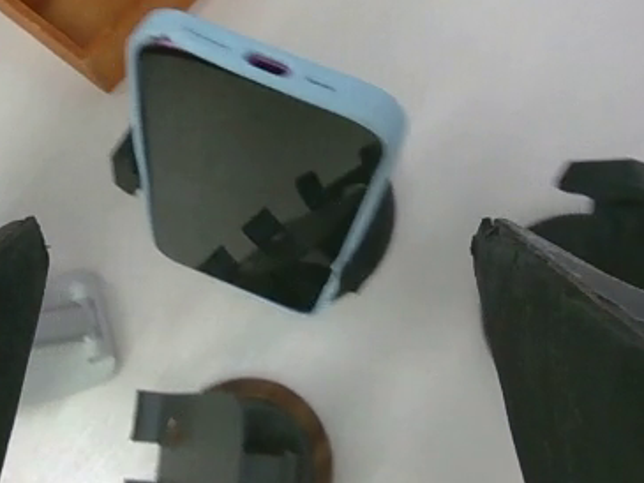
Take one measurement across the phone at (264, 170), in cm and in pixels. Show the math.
Physical span ~ 7.6 cm
Endpoints: (133, 120), (375, 213)
Span in pixels = sqrt((375 - 133)**2 + (213 - 120)**2) = 259 px
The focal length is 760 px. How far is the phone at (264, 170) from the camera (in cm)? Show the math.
Distance = focal length * physical span / span in pixels = 760 * 7.6 / 259 = 22.3 cm
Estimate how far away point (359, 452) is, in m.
0.41
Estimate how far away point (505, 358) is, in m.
0.13
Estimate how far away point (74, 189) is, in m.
0.48
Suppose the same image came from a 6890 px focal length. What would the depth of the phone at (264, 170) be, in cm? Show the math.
Distance = focal length * physical span / span in pixels = 6890 * 7.6 / 259 = 202.2 cm
